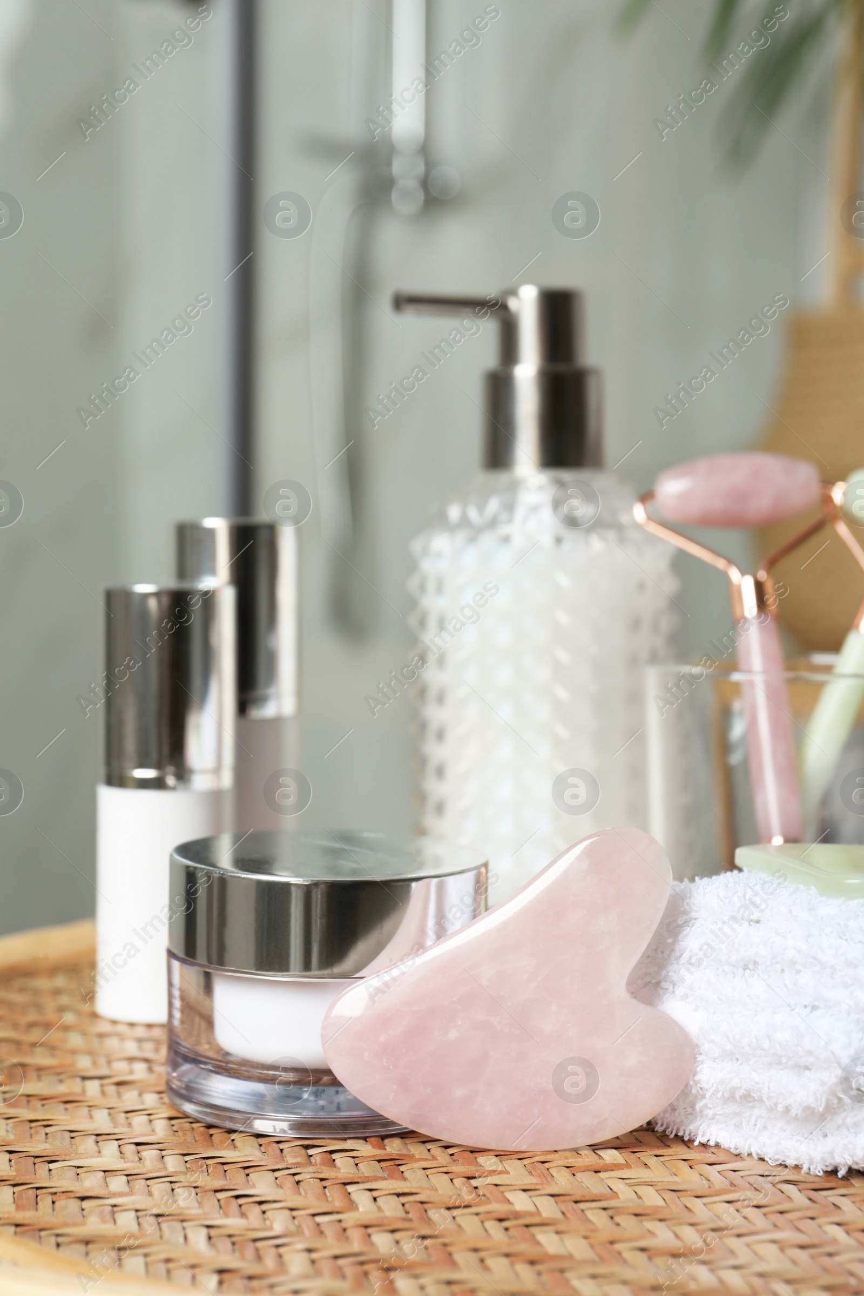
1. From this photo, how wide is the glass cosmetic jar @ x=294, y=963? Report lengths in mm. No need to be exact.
67 mm.
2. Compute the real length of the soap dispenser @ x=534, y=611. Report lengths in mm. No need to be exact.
153 mm.
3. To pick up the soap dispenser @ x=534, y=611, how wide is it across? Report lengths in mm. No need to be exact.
65 mm.
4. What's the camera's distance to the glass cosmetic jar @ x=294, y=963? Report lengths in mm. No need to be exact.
381 mm.
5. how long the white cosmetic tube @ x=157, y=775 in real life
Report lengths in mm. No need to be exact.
100 mm.
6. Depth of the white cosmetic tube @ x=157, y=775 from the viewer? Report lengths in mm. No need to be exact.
450 mm.
